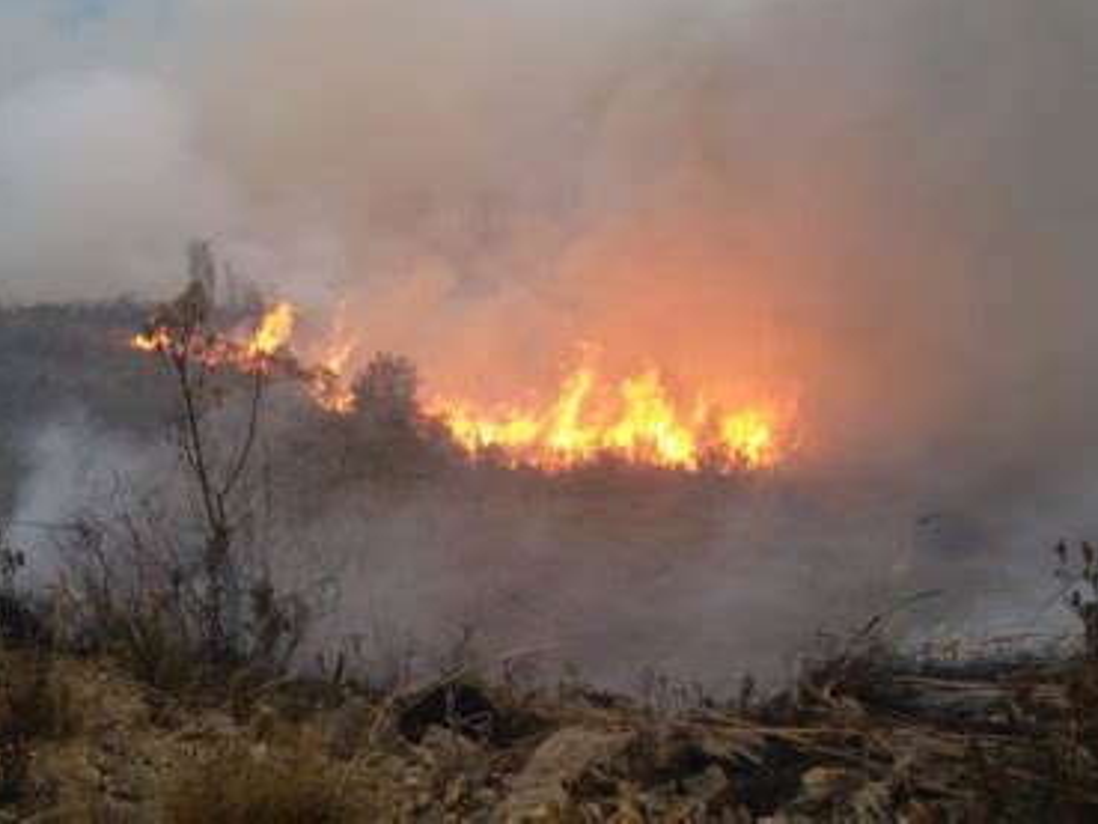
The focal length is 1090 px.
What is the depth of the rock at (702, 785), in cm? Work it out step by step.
Opposite edges: (687, 796), (726, 774)
Physical size ≈ 16.0 cm
Apparent size = √((726 - 687)² + (796 - 774)²) = 45 px
Depth = focal length × physical size / apparent size = 1090 × 16.0 / 45 = 387.6 cm
